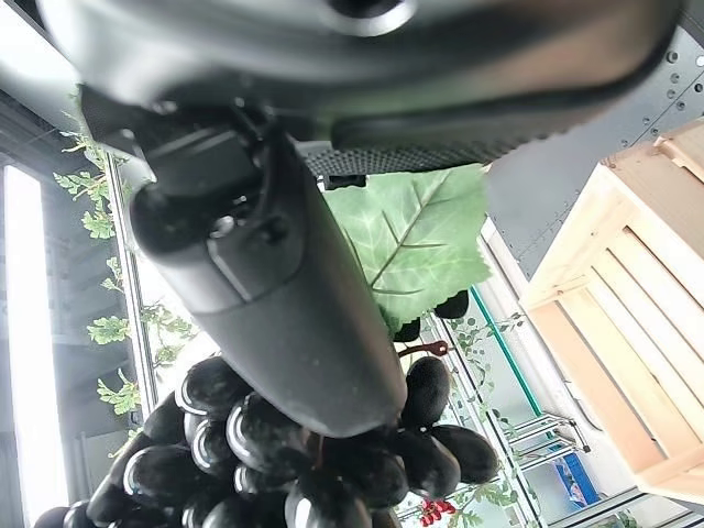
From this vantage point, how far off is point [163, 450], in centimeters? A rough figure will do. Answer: Maybe 11 centimeters.
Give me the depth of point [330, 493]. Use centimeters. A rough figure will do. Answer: Point [330, 493] sits about 9 centimeters away.
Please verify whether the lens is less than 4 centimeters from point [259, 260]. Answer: no
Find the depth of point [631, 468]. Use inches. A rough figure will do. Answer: Its depth is about 21 inches.
